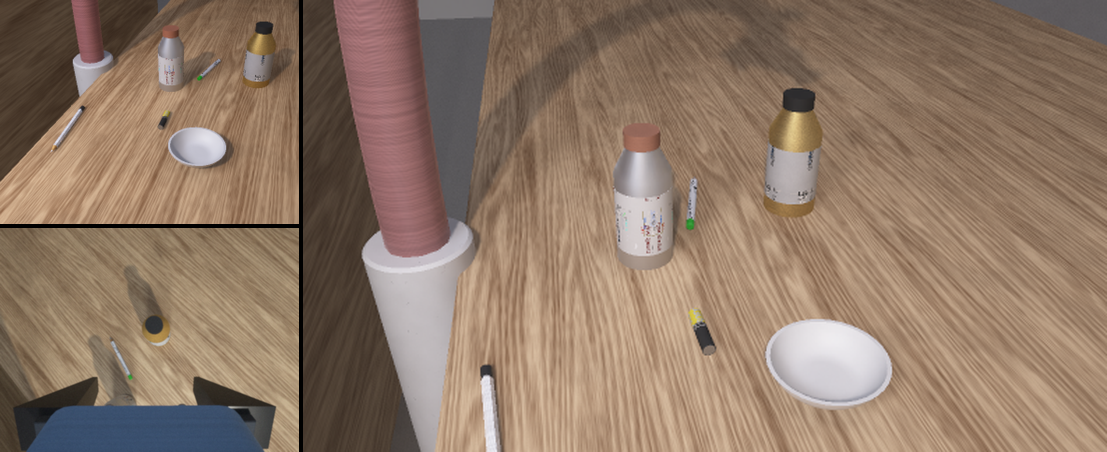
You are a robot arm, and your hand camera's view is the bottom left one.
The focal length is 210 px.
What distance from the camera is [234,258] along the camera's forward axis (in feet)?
1.563

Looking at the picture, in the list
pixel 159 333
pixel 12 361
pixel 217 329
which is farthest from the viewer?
pixel 12 361

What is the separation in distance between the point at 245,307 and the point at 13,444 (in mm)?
895

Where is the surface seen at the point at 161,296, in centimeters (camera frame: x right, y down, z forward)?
(2.7, -9.9, 48.5)

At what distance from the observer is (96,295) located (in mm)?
504

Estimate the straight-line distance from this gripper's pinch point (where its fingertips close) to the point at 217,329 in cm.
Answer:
34.3

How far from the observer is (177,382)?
457 mm

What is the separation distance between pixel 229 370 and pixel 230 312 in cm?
12.5

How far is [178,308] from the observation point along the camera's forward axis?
1.564ft

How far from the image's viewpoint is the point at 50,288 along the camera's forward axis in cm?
52.0

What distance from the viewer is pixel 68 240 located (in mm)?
530

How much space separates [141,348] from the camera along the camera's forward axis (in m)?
0.475

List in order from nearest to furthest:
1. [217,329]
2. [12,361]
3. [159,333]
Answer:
[159,333] → [217,329] → [12,361]

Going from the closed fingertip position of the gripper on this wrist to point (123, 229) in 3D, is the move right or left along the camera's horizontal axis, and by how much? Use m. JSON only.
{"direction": "left", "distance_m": 0.061}

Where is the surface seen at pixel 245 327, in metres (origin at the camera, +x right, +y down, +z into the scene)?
(0.204, -0.027, 0.455)

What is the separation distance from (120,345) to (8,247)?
1.294 feet

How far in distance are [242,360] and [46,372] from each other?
436mm

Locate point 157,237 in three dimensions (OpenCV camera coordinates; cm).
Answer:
(1.8, -24.3, 50.4)

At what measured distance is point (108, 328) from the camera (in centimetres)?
49.0

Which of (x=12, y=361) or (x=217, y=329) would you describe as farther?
(x=12, y=361)

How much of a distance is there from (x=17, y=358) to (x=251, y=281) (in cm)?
56.4

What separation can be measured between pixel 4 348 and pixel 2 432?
457mm

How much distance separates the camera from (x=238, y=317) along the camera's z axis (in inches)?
18.08

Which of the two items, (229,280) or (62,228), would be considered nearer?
(229,280)

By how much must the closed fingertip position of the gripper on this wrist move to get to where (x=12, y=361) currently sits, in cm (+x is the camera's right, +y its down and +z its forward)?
(-32.1, 1.9, 34.9)
